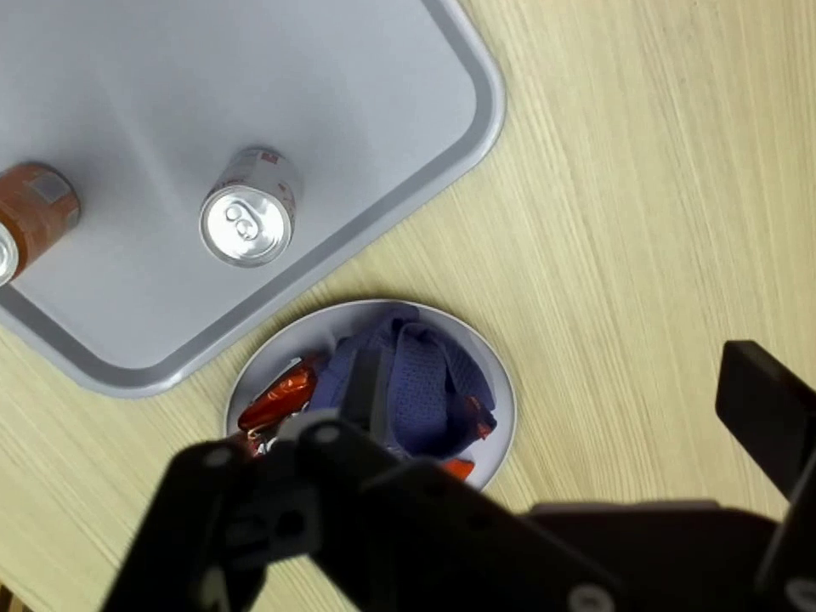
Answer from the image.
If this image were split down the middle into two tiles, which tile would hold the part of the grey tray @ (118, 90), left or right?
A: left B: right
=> A
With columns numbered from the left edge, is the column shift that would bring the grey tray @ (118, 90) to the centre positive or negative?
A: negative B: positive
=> B
